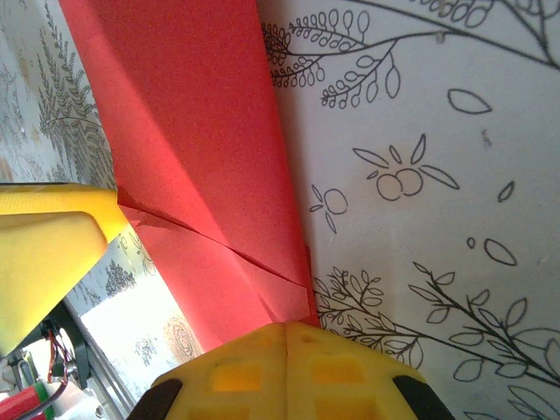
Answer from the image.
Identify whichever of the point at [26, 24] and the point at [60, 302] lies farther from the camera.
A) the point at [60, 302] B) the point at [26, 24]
A) the point at [60, 302]
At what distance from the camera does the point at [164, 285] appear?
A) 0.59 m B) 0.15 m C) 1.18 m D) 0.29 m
B) 0.15 m
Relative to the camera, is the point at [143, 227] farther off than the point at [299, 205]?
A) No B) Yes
B) Yes
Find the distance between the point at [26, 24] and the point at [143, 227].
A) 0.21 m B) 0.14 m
B) 0.14 m
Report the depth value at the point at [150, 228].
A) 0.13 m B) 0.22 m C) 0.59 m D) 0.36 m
A) 0.13 m
